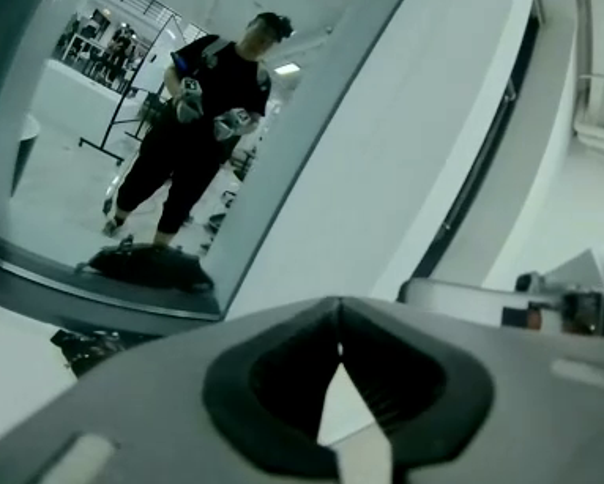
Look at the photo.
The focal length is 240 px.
<question>Would you say the spot at [436, 153] is behind the spot at [281, 219], depth-wise, from the camera's view? Return a boolean.</question>
<answer>False</answer>
<question>How far away from the viewer does the spot at [357, 294] sit?</question>
<answer>38.9 centimetres</answer>
<question>What's the depth to the spot at [283, 51]?</question>
<answer>312.4 centimetres</answer>
<question>Give an estimate of the distance between the spot at [404, 123] and the spot at [436, 153].</question>
<answer>9.8 centimetres</answer>
<question>Looking at this photo, what's the depth of the spot at [480, 122]?</question>
<answer>30.2 centimetres</answer>
<question>Which is nearer to us in this shot, the spot at [144, 60] or the spot at [404, 123]?</question>
<answer>The spot at [404, 123]</answer>
